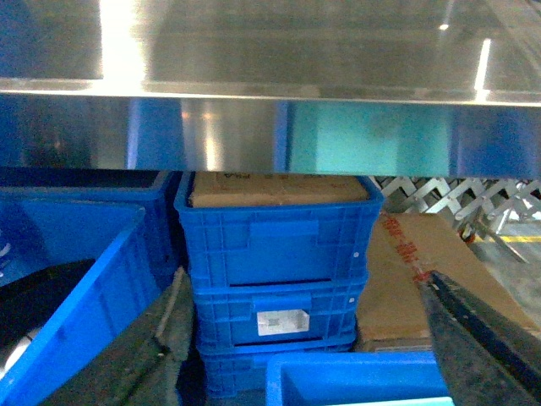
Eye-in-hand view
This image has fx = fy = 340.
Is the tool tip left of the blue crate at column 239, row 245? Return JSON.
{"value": false}
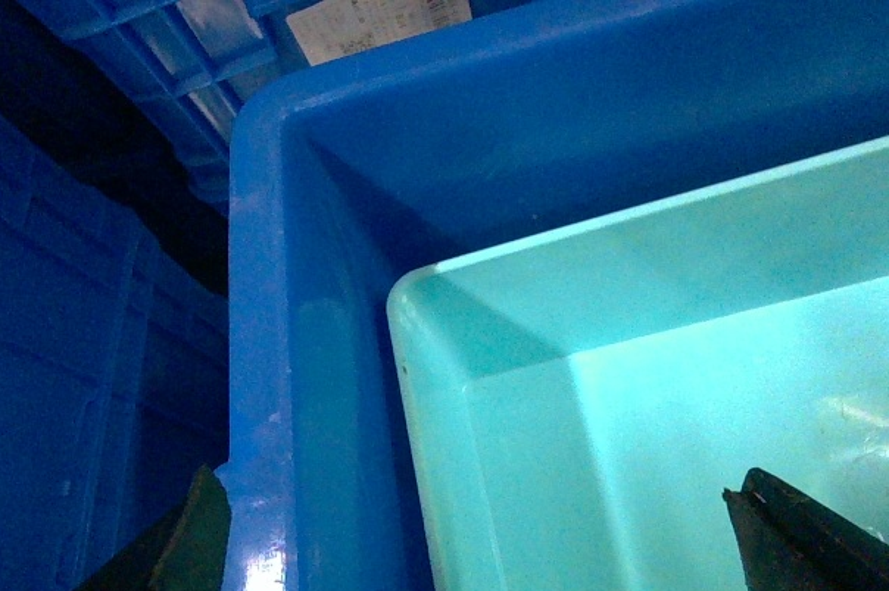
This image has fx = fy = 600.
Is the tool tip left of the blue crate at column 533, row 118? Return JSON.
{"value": true}
